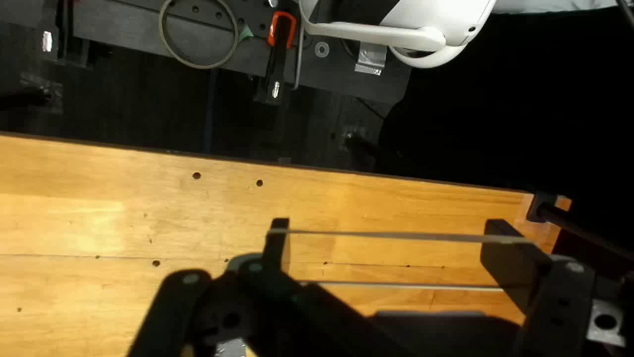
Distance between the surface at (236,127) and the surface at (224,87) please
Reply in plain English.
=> That's roughly 13.2 cm.
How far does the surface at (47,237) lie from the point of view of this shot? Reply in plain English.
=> It's roughly 43.3 cm from the lens.
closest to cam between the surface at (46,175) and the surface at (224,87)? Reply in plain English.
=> The surface at (46,175), it seems.
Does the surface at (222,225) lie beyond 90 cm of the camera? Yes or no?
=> no
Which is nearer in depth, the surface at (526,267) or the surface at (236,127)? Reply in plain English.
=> Pretty sure it's the surface at (526,267).
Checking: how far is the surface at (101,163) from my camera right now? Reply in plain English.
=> It's about 42.2 cm away.
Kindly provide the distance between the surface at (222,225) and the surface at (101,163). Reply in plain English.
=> Best guess: 16.0 cm.
